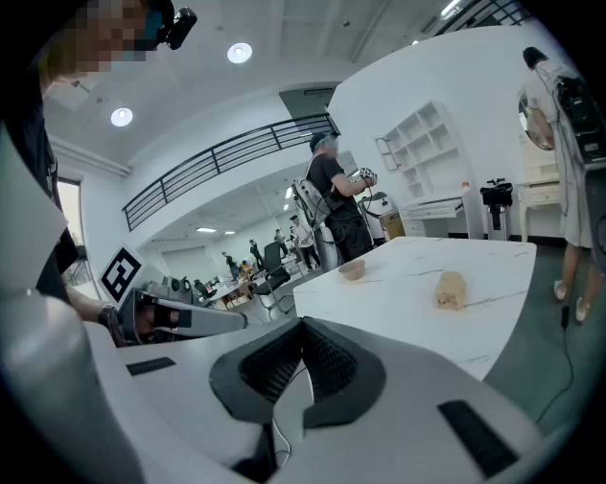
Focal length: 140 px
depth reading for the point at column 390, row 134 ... 1.8 meters.
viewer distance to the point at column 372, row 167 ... 2.6 meters.
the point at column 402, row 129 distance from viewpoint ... 1.6 meters.
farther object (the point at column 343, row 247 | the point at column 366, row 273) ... The point at column 343, row 247.
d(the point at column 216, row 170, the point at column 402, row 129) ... 3.6 meters.
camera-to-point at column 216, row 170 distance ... 2.8 meters.
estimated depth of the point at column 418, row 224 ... 1.7 meters.
